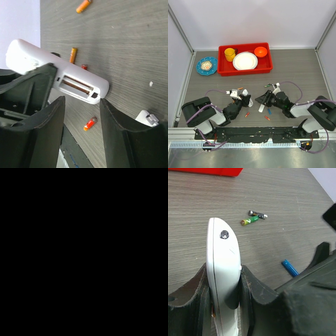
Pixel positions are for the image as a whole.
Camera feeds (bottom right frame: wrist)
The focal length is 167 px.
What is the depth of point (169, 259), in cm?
21.1
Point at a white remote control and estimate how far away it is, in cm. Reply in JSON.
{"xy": [223, 269], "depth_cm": 8.8}
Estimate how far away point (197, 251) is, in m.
0.236
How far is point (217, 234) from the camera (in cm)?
9.4
